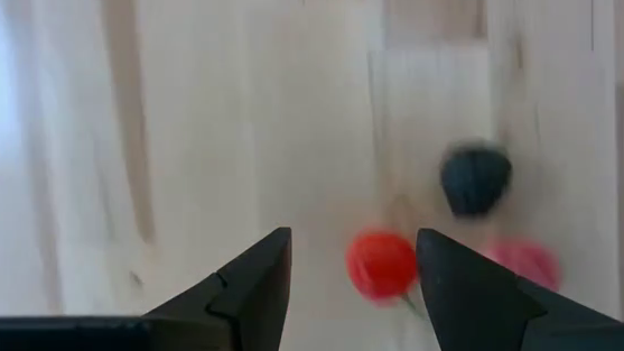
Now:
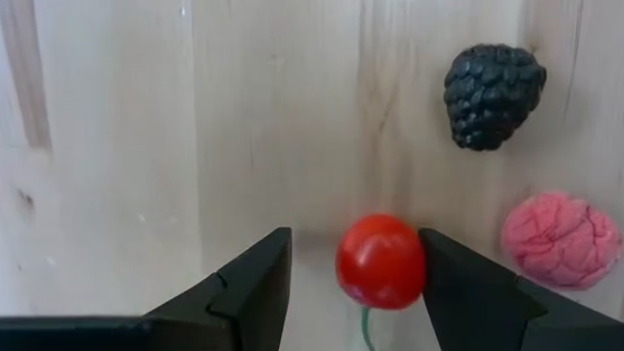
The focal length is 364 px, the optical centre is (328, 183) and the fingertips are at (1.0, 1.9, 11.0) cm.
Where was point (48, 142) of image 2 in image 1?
[153, 236]
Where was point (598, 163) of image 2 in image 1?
[572, 218]
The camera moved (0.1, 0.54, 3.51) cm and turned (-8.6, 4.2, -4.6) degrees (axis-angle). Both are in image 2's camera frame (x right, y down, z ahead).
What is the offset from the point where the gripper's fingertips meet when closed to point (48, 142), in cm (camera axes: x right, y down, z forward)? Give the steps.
Same point in image 1: (153, 236)
Lens distortion: small
With the camera's turn undone = (153, 236) rotated by (8.6, -4.2, 4.6) degrees = (119, 166)
Parallax in x = 119 − 48 = 71 px
Pixels from centre = 119 − 328 = -209 px
Depth = (focal length × move right − pixels from centre × move ahead) / parallax = (364 × 0.1 − (-209) × 3.51) / 71 = (36.4 − (-733.59)) / 71 = 769.99 / 71 = 10.8 cm
Right of the camera = (x − centre x) × depth / focal length = (48 − 328) × 10.8 / 364 = -8.3 cm
Down from the camera = (y − centre y) × depth / focal length = (142 − 183) × 10.8 / 364 = -1.2 cm
Offset = (right, down, depth) − fingertips = (-8.3, -1.2, 10.8) − (1.0, 1.9, 11.0) = (-9.3, -3.1, -0.2) cm
Between the fingers? no
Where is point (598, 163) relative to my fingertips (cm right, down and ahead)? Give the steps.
Same point in image 1: (572, 218)
Lens distortion: small
With the camera's turn undone = (572, 218) rotated by (8.6, -4.2, 4.6) degrees = (532, 180)
Parallax in x = 532 − 598 = -66 px
Pixels from centre = 532 − 328 = 204 px
Depth = (focal length × move right − pixels from centre × move ahead) / parallax = (364 × 0.1 − 204 × 3.51) / (-66) = (36.4 − 716.04) / (-66) = -679.64 / (-66) = 10.3 cm
Right of the camera = (x − centre x) × depth / focal length = (598 − 328) × 10.3 / 364 = 7.6 cm
Down from the camera = (y − centre y) × depth / focal length = (163 − 183) × 10.3 / 364 = -0.6 cm
Offset = (right, down, depth) − fingertips = (7.6, -0.6, 10.3) − (1.0, 1.9, 11.0) = (6.6, -2.5, -0.7) cm
Between the fingers? no
